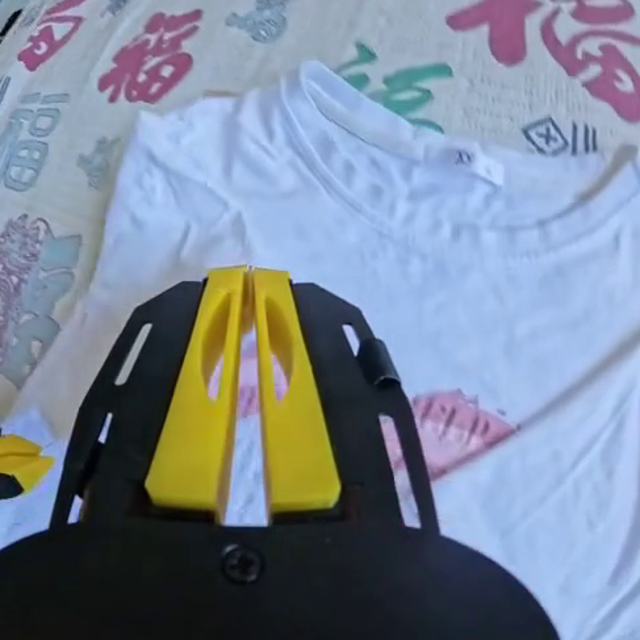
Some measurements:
distance from the surface at column 49, row 440 to the surface at column 316, row 130? Roughly 357 mm.
From the camera, how far is the surface at column 49, row 440? Roughly 275 mm.
camera to the surface at column 565, row 296 distance pls Roughly 213 mm.
For the log: distance between the surface at column 254, row 62 and the surface at column 42, row 225? Roughly 281 mm.
Which sits in front relative to the camera, the surface at column 316, row 130 or the surface at column 109, row 16? The surface at column 316, row 130.
Is the surface at column 20, row 95 nearer to the camera than the surface at column 42, row 225, or the other way round? The surface at column 42, row 225.
